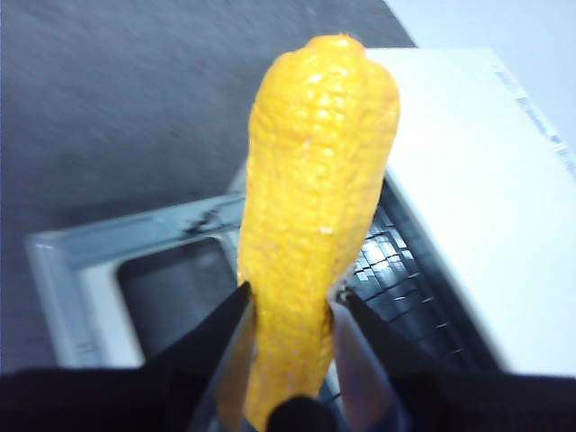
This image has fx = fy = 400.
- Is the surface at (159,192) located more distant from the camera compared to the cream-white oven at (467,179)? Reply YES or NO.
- YES.
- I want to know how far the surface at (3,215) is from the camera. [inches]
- Approximately 12.0 in.
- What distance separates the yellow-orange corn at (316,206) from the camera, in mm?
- Approximately 104 mm.
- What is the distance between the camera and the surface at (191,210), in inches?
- Approximately 12.8 in.
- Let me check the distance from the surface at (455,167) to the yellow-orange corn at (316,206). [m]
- Approximately 0.168 m.
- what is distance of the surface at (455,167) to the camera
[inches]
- Approximately 9.6 in.
